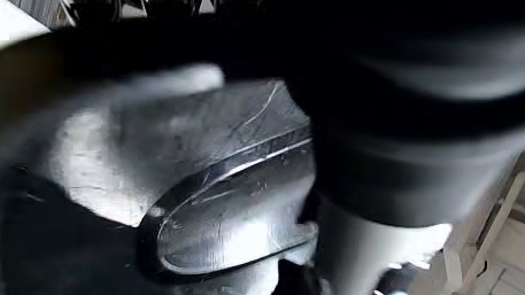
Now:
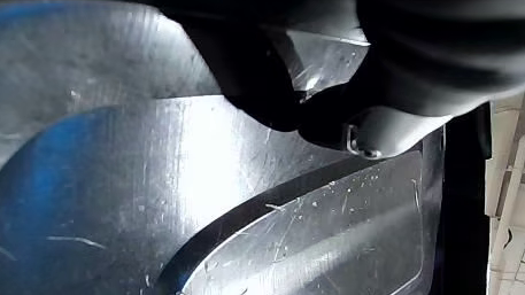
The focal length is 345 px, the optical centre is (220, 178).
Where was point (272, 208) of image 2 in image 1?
hidden
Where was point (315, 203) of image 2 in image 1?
hidden
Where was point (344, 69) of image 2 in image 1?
out of view
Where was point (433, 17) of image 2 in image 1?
on the gripper
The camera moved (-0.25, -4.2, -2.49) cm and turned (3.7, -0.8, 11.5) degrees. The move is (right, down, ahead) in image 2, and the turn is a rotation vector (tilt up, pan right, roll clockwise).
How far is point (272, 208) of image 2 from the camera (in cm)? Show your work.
In image 1: hidden, so can't triangulate
Estimated depth ≈ 14.8 cm
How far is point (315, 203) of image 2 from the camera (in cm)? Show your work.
In image 1: hidden, so can't triangulate
Estimated depth ≈ 14.8 cm
